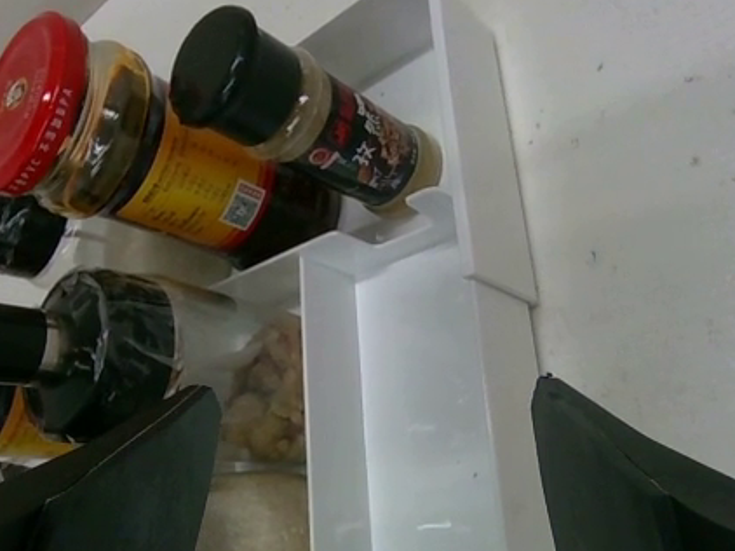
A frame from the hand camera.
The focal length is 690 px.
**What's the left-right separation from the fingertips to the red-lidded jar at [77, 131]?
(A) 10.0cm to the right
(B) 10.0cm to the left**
B

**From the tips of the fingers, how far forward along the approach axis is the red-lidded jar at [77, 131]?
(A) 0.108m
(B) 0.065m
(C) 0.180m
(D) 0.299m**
A

